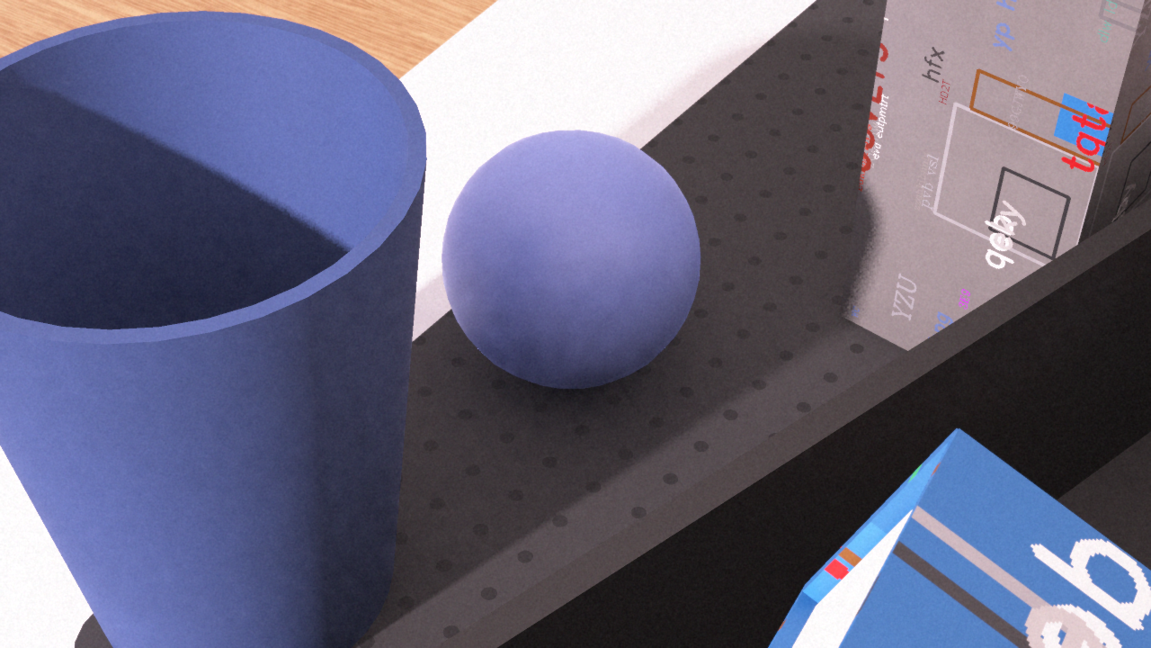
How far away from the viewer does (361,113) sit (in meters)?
0.296

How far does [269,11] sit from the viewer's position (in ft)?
5.385

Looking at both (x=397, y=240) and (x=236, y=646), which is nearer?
(x=397, y=240)

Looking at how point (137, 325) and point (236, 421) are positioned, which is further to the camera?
point (137, 325)

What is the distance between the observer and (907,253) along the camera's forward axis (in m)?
0.373

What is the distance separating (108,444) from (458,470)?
0.115 meters

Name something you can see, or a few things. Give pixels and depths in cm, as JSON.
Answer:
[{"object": "cup", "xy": [240, 410], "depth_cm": 25.7}]

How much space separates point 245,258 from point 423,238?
9.5cm

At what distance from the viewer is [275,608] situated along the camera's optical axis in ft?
0.991

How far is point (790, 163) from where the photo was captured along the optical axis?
17.39 inches

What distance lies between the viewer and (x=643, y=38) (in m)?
0.485

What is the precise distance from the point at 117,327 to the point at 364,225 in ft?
0.188

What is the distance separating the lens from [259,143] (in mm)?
313

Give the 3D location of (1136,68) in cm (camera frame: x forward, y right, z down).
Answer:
(31.6, 10.5, -4.8)

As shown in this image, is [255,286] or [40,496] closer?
[40,496]

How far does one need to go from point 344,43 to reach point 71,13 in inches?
56.59

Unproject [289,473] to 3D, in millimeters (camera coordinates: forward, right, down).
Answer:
(275, -47, 24)

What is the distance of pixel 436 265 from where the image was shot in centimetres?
41.3
